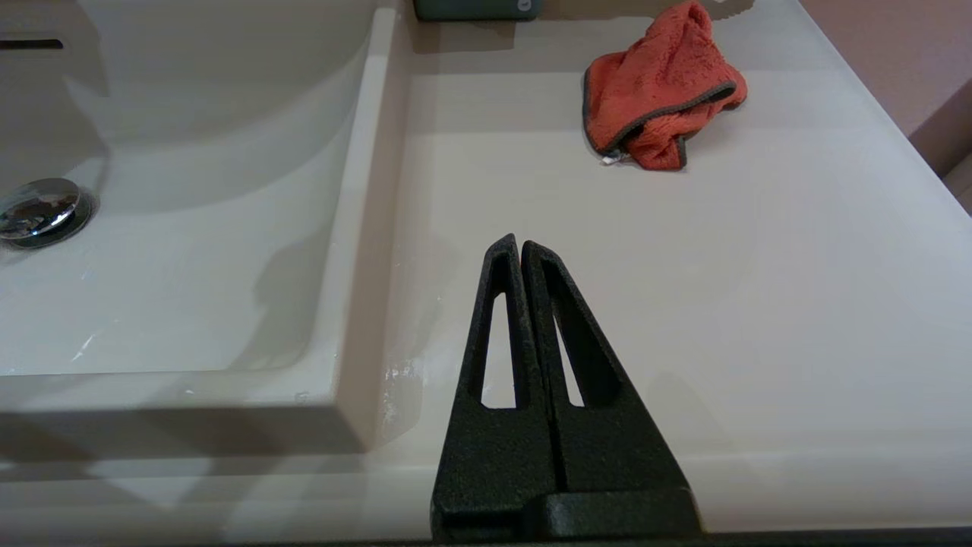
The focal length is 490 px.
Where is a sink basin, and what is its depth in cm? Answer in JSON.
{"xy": [190, 320], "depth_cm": 31.4}
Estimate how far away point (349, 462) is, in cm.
22.8
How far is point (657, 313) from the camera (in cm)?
27.3
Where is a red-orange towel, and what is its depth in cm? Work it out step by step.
Pixel: (659, 86)
Opposite edges: (592, 146), (720, 55)
Apparent size = √((720 - 592)² + (146 - 55)²) = 157 px
Real size ≈ 11.1 cm
Depth = focal length · real size / apparent size = 490 · 11.1 / 157 = 34.6 cm
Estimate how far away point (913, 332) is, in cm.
26.1
